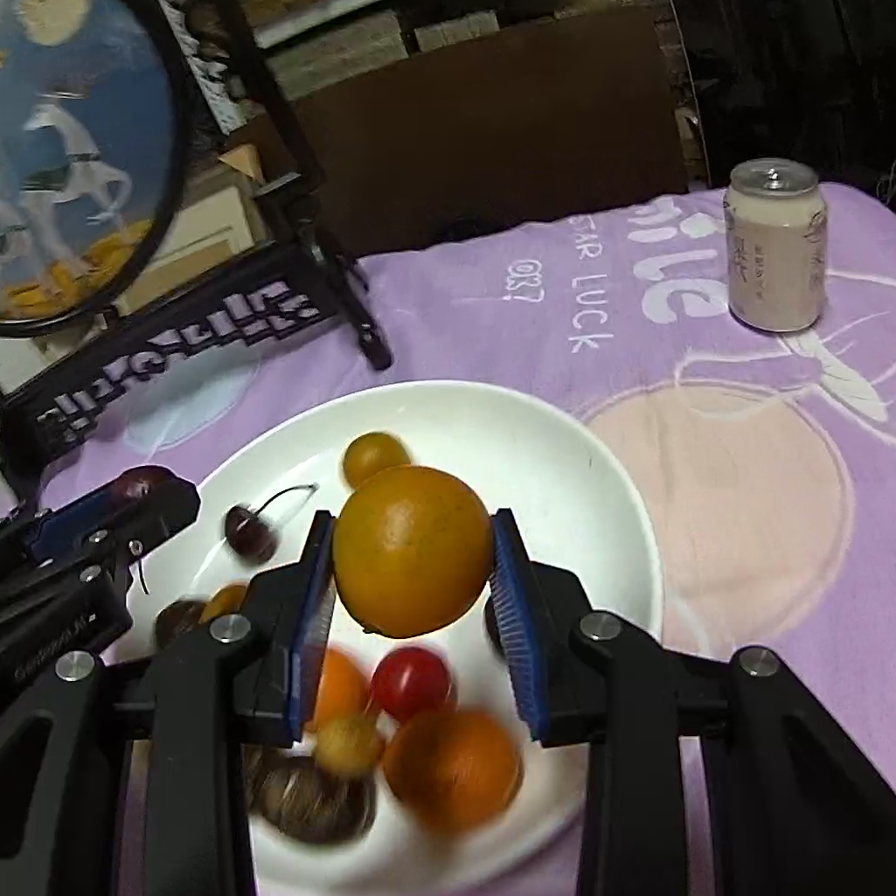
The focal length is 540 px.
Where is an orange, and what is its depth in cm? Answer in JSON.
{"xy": [413, 550], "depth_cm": 9.8}
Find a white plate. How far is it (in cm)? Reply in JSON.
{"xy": [566, 432], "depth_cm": 23.4}
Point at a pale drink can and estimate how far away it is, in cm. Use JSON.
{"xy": [775, 257], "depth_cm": 23.7}
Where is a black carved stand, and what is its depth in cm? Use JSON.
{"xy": [163, 336], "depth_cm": 41.2}
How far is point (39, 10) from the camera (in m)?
0.229
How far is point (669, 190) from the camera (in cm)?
87.4
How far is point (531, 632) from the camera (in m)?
0.079
